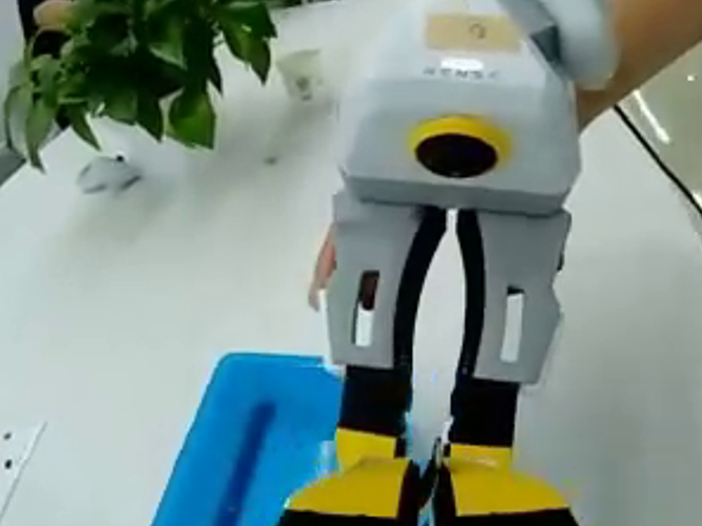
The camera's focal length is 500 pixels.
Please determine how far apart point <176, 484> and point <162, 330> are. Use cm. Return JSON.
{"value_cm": 20.5}
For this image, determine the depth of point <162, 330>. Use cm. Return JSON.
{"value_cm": 43.8}
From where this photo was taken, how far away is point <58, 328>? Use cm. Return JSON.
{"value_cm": 47.4}
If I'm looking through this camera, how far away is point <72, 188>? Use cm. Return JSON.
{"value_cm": 75.4}
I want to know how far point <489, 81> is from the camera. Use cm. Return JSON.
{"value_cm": 11.6}
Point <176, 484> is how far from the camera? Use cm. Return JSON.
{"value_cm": 25.8}
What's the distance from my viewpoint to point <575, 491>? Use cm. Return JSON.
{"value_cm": 24.9}
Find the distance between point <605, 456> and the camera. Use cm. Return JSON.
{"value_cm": 26.0}
